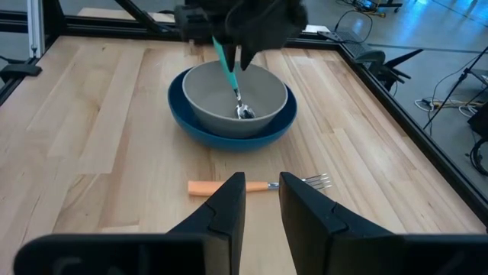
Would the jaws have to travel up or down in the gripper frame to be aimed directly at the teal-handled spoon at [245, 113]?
down
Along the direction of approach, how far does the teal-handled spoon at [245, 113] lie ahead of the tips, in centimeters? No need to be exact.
33 cm
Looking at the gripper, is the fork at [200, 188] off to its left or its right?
left
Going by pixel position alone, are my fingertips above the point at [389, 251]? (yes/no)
yes
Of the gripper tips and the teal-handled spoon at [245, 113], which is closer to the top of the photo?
the teal-handled spoon at [245, 113]
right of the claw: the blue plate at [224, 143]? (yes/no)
no
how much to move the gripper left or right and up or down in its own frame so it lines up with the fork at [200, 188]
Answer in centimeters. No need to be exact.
7 cm left, 12 cm down
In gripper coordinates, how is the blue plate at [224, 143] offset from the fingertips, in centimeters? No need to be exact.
4 cm left, 7 cm down, 23 cm forward
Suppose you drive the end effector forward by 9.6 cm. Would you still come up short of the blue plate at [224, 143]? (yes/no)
yes
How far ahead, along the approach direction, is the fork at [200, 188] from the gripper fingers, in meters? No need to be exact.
0.19 m
